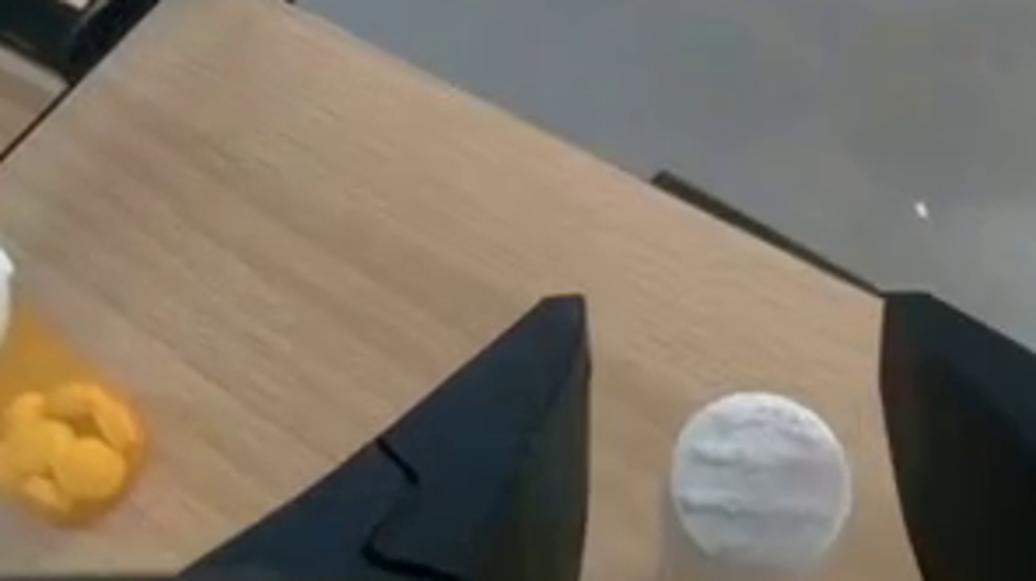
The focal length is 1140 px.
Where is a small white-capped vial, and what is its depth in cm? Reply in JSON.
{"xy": [754, 512], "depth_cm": 11.0}
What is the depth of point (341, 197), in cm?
20.5
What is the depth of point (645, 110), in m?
1.399
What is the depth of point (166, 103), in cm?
21.3
